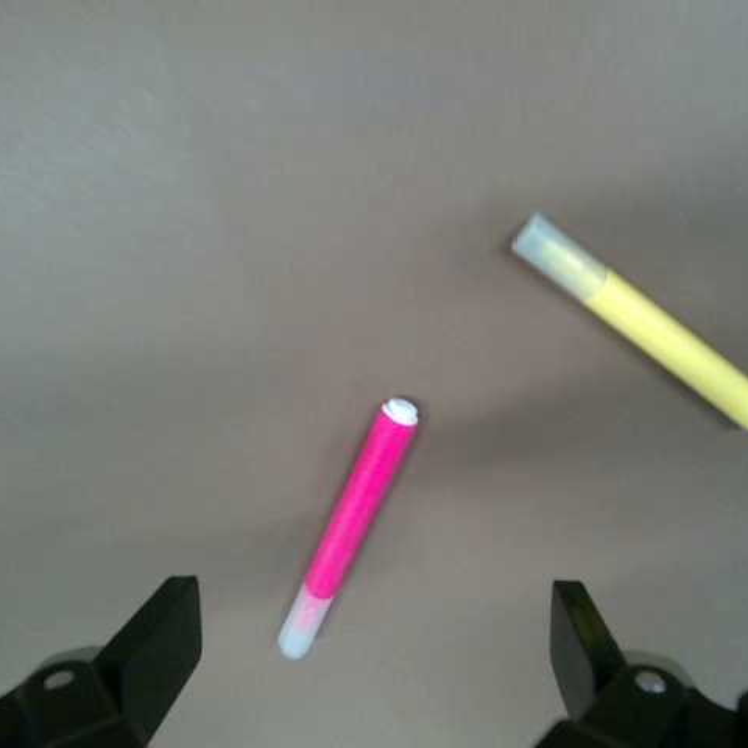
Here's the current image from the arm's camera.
Which way, right or left in the camera's view, would the magenta pen seen at 395,424 move if kicked on the side turned away from the yellow pen seen at 539,245?
A) right B) left
A)
To push the yellow pen seen at 539,245 toward the magenta pen seen at 395,424, which side of the yellow pen seen at 539,245 does my hand go on, left or right, from the camera's view?
A) right B) left
A)
Reading the image from its top edge downward, does the yellow pen seen at 539,245 come before the magenta pen seen at 395,424?
A) no B) yes
B)
